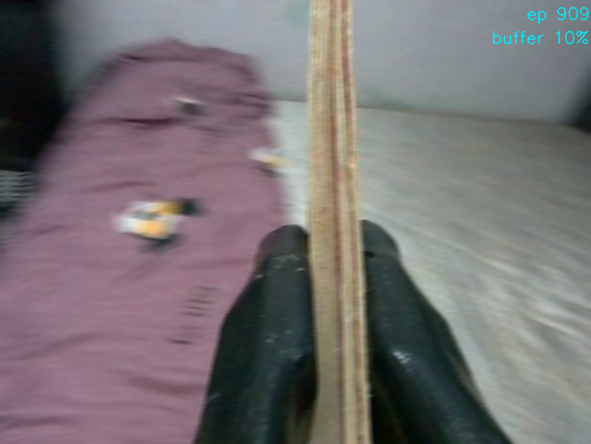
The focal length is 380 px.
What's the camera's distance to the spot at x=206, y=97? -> about 39.2 inches
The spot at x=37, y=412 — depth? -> about 14.8 inches
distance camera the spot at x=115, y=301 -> about 19.7 inches
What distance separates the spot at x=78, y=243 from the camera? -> about 22.7 inches
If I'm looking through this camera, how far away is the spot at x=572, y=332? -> about 23.7 inches
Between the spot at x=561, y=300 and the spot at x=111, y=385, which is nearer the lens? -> the spot at x=111, y=385
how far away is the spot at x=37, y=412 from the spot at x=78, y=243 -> about 10.5 inches
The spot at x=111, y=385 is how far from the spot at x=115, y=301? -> about 4.9 inches
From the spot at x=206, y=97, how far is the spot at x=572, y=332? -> about 37.0 inches
